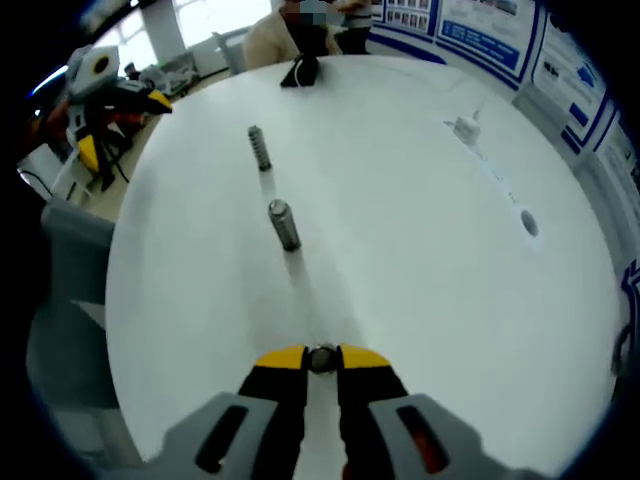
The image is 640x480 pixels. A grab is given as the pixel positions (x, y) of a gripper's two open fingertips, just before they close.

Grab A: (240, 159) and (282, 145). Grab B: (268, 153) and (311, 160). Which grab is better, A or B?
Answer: A

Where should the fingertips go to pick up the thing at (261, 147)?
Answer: [[238, 153], [285, 148]]

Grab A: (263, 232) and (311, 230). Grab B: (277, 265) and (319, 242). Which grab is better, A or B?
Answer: A

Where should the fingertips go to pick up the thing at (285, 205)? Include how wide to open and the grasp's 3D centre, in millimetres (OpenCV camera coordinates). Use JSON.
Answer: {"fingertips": [[280, 261], [293, 203]], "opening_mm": 51, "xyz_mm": [-27, -13, 158]}

